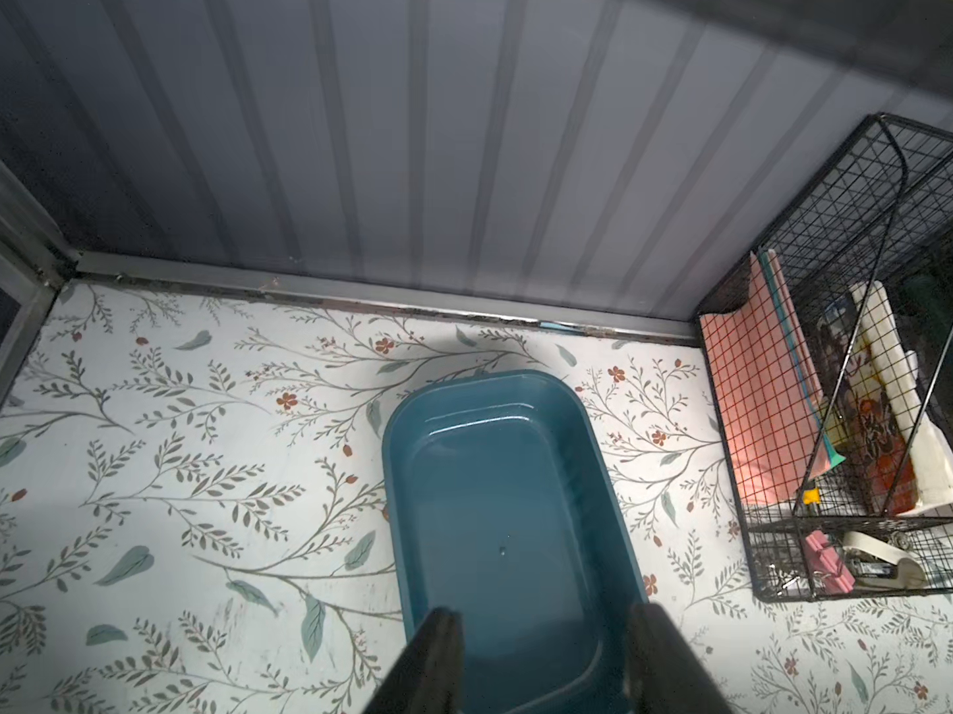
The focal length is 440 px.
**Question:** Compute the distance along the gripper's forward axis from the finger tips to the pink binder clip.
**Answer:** 0.227 m

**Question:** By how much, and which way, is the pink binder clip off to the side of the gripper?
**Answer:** 0.259 m to the right

